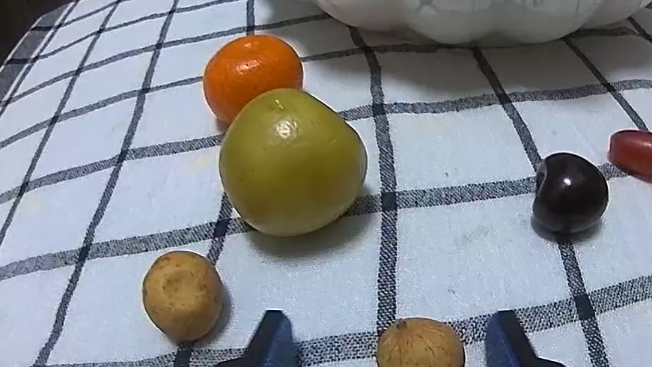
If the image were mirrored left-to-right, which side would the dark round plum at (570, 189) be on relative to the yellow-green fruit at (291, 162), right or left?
left
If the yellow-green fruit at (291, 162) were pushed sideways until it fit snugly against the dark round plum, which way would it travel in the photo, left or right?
right
